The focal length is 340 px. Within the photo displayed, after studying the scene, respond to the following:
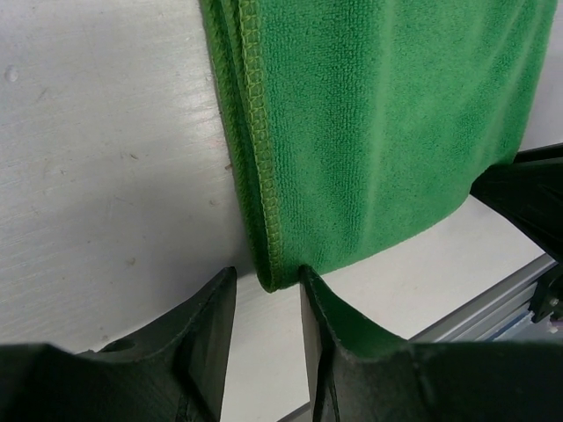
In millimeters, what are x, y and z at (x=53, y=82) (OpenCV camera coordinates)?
(-63, -36, 91)

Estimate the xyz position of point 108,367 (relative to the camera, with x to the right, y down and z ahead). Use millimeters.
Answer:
(-22, 19, 41)

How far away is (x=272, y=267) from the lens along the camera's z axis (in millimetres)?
140

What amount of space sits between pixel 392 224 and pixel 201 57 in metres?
0.109

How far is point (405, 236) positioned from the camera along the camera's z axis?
170mm

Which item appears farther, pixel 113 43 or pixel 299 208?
pixel 299 208

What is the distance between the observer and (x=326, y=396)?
65mm

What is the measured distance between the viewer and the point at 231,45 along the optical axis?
0.103 meters

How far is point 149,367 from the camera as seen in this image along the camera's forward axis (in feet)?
0.161

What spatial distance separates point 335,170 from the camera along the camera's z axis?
0.438ft

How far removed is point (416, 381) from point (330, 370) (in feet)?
0.104

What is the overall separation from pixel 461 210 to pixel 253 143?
16.4 centimetres

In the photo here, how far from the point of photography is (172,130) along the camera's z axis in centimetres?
11.2

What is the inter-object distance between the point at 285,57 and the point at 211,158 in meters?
0.043

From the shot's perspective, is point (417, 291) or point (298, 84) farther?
point (417, 291)

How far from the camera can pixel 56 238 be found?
0.110m

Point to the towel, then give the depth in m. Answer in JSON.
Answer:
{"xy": [378, 114], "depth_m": 0.131}

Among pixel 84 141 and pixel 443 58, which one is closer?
pixel 84 141
